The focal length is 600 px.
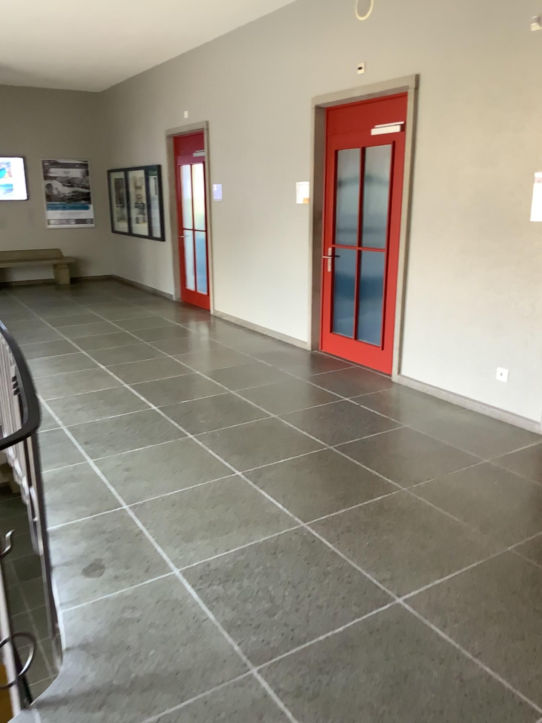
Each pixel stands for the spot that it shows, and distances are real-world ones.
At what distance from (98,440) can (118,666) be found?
208cm

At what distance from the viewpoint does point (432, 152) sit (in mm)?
4555

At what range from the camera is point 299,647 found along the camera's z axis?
2.19m

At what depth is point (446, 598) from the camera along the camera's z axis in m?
2.44

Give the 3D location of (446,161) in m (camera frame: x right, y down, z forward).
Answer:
(1.31, -1.43, 4.46)

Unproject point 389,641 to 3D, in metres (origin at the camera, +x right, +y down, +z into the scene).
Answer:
(0.44, 1.06, 2.21)

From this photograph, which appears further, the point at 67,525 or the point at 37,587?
the point at 67,525

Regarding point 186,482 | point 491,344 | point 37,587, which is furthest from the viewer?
point 491,344

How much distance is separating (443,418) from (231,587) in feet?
7.88

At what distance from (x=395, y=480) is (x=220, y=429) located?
1.34m

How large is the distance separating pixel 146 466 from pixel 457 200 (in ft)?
9.54

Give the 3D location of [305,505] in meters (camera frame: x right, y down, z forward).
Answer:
(0.19, 0.81, 3.19)

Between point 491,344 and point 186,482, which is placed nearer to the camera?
point 186,482

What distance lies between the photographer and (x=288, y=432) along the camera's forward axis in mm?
4164

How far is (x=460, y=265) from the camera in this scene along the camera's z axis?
4.49 metres

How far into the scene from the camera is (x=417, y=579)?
257cm

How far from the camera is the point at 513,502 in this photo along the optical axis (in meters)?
3.17

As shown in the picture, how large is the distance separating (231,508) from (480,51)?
3.44m

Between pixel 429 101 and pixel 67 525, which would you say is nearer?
pixel 67 525

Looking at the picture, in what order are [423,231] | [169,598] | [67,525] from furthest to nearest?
[423,231], [67,525], [169,598]

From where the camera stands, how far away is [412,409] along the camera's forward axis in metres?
4.55

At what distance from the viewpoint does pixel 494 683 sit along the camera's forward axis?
2.01 meters

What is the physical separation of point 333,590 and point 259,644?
1.43 ft
